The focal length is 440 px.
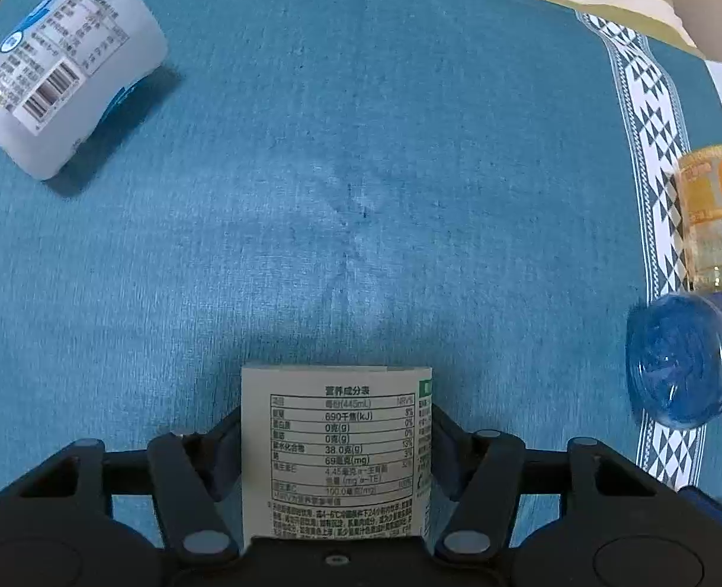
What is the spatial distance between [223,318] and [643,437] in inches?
8.69

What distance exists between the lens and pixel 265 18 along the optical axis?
18.4cm

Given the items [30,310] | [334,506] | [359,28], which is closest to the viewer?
[334,506]

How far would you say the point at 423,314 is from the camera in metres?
0.179

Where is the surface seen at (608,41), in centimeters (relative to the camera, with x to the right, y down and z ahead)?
(17.2, -17.4, 23.2)

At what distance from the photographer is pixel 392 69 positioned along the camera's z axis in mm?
192

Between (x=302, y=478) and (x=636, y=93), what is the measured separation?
29.4cm

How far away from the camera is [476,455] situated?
0.342ft

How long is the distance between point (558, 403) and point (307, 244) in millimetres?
134

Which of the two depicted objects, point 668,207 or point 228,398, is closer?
point 228,398

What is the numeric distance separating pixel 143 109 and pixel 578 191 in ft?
0.699

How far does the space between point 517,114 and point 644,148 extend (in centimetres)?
9.6

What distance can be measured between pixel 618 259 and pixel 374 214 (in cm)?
13.3

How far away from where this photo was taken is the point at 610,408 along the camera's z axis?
0.193m

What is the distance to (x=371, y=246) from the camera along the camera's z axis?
17.8 centimetres

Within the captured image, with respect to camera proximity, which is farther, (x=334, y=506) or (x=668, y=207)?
(x=668, y=207)

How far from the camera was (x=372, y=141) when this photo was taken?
7.28 inches

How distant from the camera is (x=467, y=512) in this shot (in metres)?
0.069

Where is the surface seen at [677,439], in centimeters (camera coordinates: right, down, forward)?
(18.9, 8.2, 20.1)

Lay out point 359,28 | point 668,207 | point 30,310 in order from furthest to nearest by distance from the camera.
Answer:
point 668,207 → point 359,28 → point 30,310

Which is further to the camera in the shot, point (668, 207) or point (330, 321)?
point (668, 207)

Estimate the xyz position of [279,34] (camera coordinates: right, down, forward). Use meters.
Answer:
(-0.037, -0.125, 0.184)

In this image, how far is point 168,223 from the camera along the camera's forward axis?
0.164 metres
